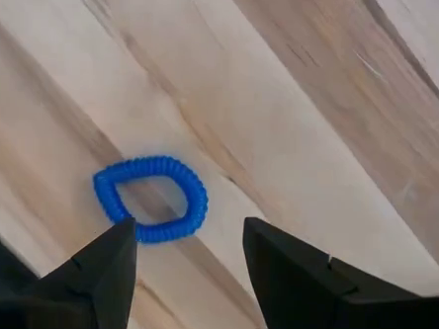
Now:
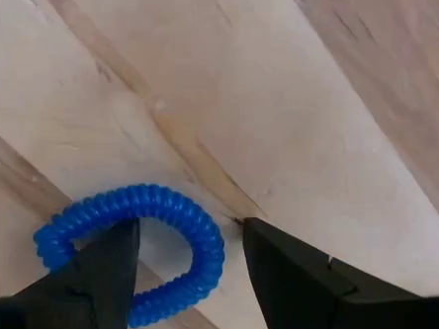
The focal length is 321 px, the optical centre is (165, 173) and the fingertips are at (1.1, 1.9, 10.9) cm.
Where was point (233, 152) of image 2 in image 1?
[229, 133]
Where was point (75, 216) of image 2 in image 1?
[120, 169]
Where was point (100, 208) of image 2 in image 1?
[136, 167]
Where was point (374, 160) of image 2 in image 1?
[323, 145]
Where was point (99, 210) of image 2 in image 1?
[135, 168]
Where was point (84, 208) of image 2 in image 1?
[126, 165]
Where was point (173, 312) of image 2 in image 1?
[177, 237]
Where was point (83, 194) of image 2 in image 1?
[131, 152]
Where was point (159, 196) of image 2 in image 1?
[172, 164]
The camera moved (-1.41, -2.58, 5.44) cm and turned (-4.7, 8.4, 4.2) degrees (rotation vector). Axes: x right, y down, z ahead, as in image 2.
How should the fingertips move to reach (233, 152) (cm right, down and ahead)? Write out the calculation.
In image 1: (229, 133)
Lens distortion: small
Corrected for the turn = (229, 133) rotated by (4.7, -8.4, -4.2) degrees = (178, 104)
Parallax in x = 178 − 233 = -55 px
Pixels from centre = 178 − 165 = 13 px
Depth = (focal length × move right − pixels from centre × move ahead) / parallax = (321 × (-1.41) − 13 × 5.44) / (-55) = (-452.61 − 70.72) / (-55) = -523.33 / (-55) = 9.5 cm
Right of the camera = (x − centre x) × depth / focal length = (233 − 165) × 9.5 / 321 = 2.0 cm
Down from the camera = (y − centre y) × depth / focal length = (152 − 173) × 9.5 / 321 = -0.6 cm
Offset = (right, down, depth) − fingertips = (2.0, -0.6, 9.5) − (1.1, 1.9, 10.9) = (0.9, -2.5, -1.4) cm
Between the fingers? no
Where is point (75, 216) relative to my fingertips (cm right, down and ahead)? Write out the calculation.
In image 1: (120, 169)
Lens distortion: small
Corrected for the turn = (120, 169) rotated by (4.7, -8.4, -4.2) degrees = (69, 147)
Parallax in y = 147 − 216 = -69 px
Pixels from centre = 147 − 173 = -26 px
Depth = (focal length × move down − pixels from centre × move ahead) / parallax = (321 × (-2.58) − (-26) × 5.44) / (-69) = (-828.18 − (-141.44)) / (-69) = -686.74 / (-69) = 10.0 cm
Right of the camera = (x − centre x) × depth / focal length = (75 − 165) × 10.0 / 321 = -2.8 cm
Down from the camera = (y − centre y) × depth / focal length = (216 − 173) × 10.0 / 321 = 1.3 cm
Offset = (right, down, depth) − fingertips = (-2.8, 1.3, 10.0) − (1.1, 1.9, 10.9) = (-3.9, -0.6, -0.9) cm
Between the fingers? maybe
